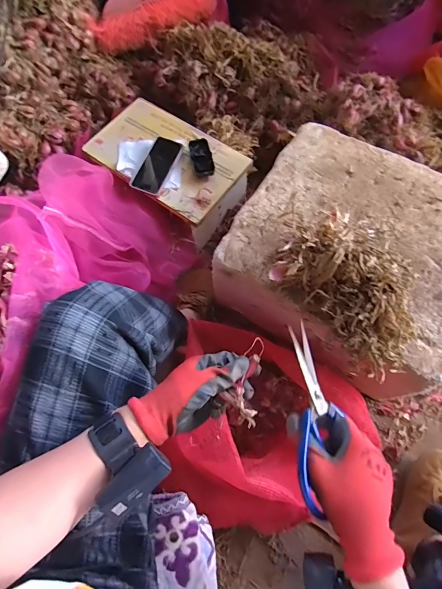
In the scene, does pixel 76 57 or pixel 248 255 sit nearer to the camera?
pixel 248 255

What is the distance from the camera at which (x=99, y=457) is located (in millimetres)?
341

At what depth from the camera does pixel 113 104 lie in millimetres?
995

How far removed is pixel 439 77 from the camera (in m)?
1.032

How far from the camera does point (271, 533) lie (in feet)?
2.310

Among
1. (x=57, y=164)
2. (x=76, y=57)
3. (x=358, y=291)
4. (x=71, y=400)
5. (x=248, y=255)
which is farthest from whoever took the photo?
(x=76, y=57)

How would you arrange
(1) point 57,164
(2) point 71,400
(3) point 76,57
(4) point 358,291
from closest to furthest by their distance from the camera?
(2) point 71,400
(4) point 358,291
(1) point 57,164
(3) point 76,57

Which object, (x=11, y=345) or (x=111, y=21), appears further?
(x=111, y=21)

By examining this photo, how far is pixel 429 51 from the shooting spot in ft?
3.552

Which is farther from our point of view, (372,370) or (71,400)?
(372,370)

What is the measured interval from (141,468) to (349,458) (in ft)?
0.677

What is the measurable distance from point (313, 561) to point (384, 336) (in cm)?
29.8

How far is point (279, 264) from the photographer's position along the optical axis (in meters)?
0.536

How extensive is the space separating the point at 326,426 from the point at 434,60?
3.971 feet

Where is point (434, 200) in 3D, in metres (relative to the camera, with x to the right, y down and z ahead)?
(0.400, -0.176, 0.636)

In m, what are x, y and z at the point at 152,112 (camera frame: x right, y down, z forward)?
(-0.185, -0.495, 0.923)

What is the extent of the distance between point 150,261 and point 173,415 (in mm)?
532

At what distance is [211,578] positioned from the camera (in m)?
0.511

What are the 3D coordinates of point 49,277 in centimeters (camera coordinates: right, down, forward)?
(-26.0, -2.6, 51.5)

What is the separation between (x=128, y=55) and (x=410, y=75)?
0.928 meters

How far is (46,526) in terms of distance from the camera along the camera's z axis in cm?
30.4

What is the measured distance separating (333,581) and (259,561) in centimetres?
47.0

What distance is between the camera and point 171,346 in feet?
2.084
